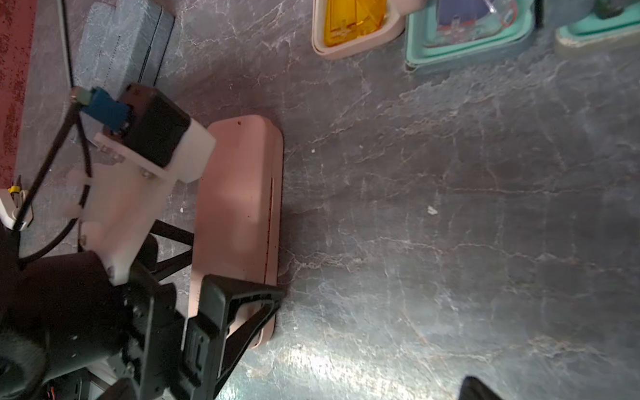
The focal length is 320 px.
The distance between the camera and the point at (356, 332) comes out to 22 centimeters.
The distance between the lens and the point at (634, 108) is 17 centimeters.
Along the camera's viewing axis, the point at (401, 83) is 22 centimeters out.
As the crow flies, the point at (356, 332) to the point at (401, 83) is 16 centimeters.
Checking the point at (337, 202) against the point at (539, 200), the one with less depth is the point at (539, 200).
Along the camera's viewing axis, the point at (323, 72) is 26 centimeters out.
